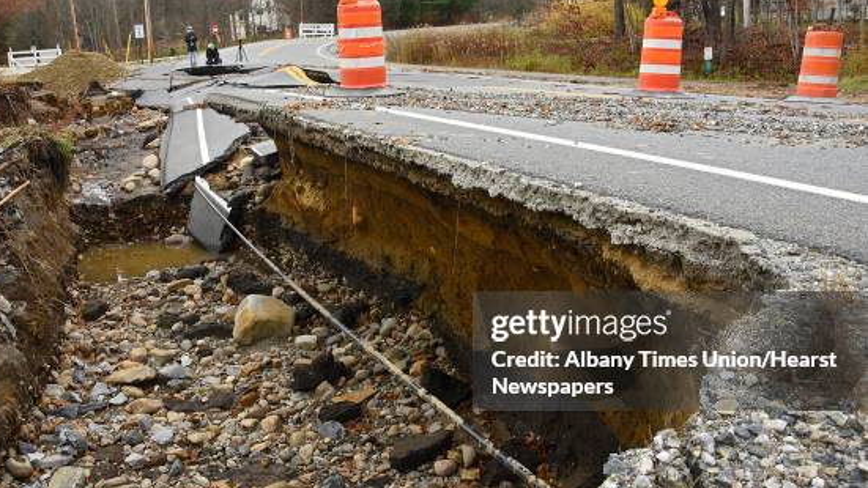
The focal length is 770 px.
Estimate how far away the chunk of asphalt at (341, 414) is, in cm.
530.9
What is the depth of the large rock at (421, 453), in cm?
470.7
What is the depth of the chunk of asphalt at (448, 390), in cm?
530.1
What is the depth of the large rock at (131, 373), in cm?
606.2
